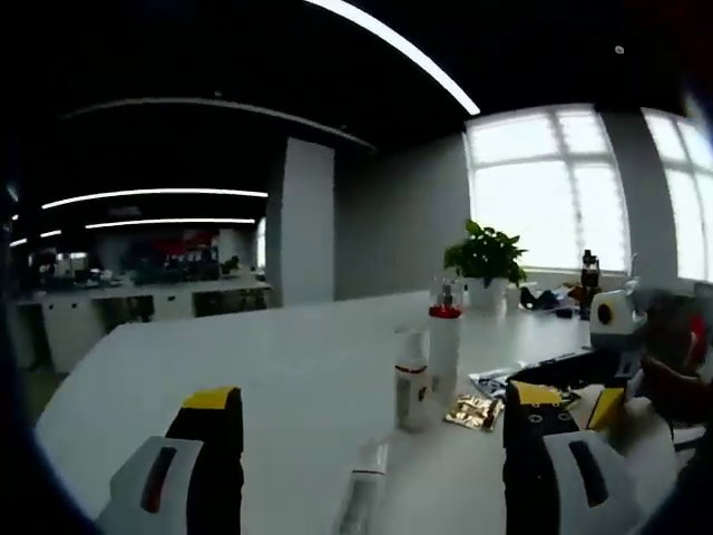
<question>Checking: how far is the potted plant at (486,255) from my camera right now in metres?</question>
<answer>about 0.86 m</answer>
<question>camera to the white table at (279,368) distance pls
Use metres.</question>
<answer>about 0.39 m</answer>
